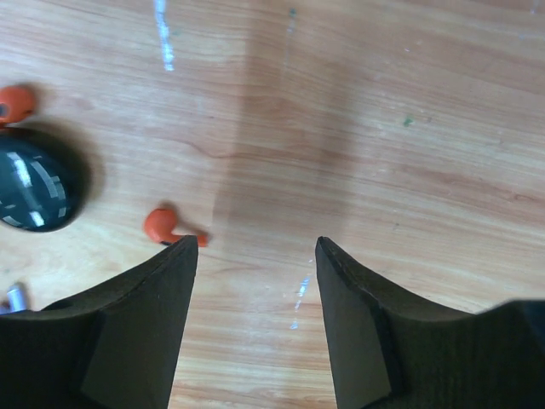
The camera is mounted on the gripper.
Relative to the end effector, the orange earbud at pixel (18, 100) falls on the left.
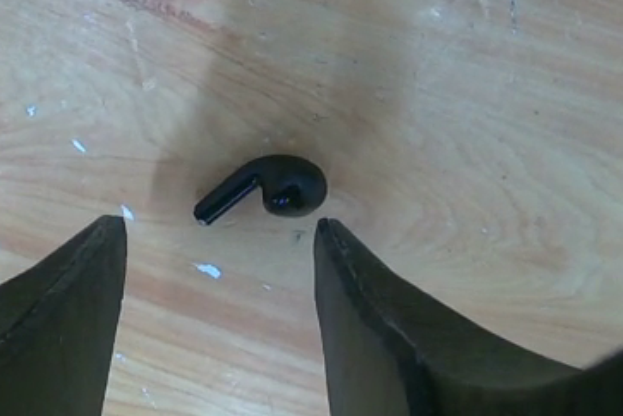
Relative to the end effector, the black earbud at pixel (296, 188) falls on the right.
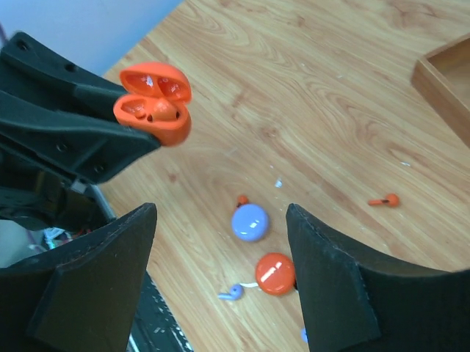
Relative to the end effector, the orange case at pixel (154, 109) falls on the left.
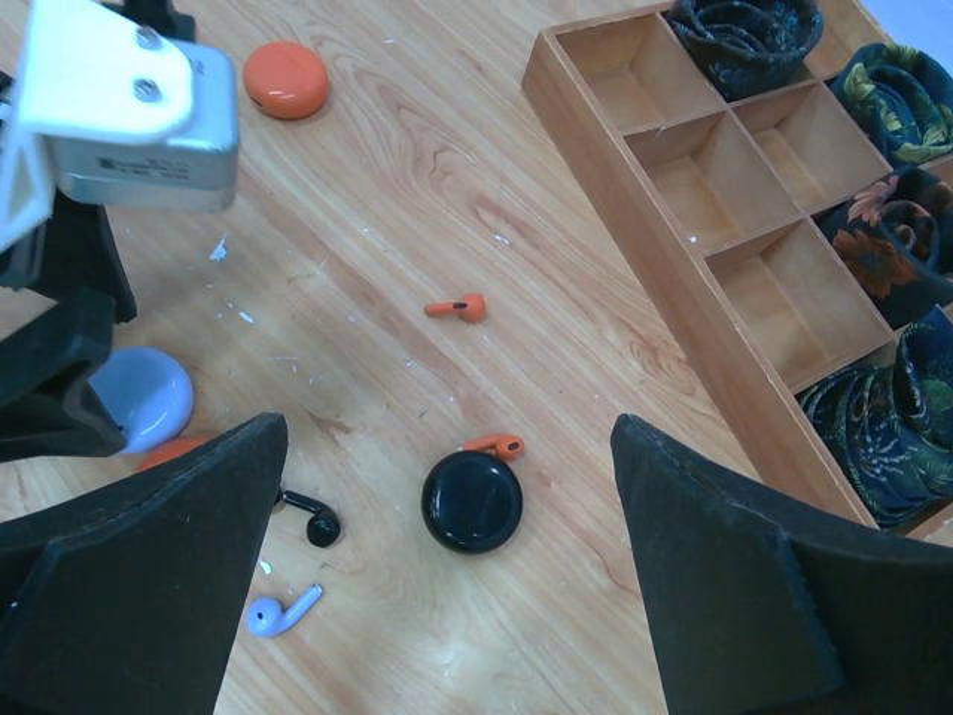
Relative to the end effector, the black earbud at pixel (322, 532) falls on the left.
